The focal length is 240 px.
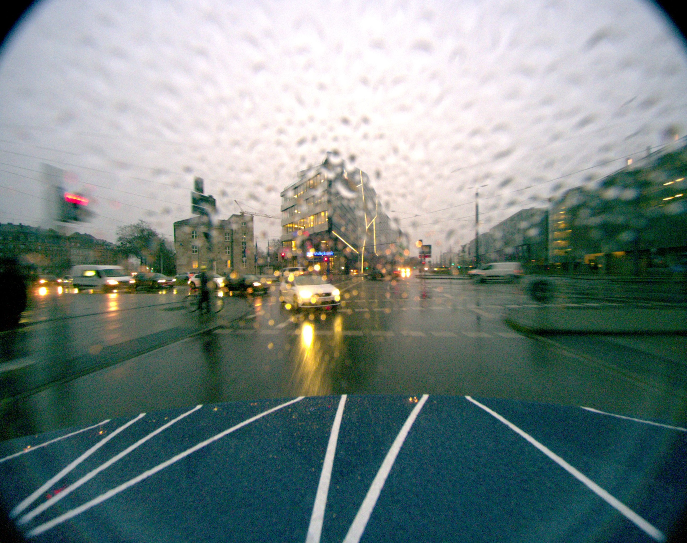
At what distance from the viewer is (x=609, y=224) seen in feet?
198

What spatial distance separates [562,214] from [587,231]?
14506 mm

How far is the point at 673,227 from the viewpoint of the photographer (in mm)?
43384

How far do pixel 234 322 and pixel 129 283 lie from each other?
21481mm

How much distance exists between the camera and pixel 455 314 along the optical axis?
8.39 metres

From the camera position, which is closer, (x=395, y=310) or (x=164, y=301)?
(x=395, y=310)

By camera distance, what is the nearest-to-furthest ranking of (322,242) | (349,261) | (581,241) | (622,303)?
(622,303) < (349,261) < (322,242) < (581,241)

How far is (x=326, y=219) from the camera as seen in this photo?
44.3m

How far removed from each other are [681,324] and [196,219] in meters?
72.6

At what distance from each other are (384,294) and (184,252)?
58.2m

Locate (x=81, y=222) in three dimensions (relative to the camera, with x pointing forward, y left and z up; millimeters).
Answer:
(4466, 4872, 955)

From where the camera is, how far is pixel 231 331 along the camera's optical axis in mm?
7260

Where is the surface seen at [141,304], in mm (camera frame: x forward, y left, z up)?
(12456, 10503, -1555)

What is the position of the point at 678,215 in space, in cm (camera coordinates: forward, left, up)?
(4270, -5914, 1040)

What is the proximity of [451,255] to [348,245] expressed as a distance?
1604 inches

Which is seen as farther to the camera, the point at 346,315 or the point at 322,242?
the point at 322,242

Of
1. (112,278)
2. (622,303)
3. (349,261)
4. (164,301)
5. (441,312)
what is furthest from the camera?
(349,261)

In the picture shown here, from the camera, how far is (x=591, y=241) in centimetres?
6515

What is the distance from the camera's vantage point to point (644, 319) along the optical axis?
20.9ft

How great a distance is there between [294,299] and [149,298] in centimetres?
1177

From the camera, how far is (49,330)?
13.6ft

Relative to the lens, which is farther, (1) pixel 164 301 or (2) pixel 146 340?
(1) pixel 164 301

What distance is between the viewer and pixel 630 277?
23065mm
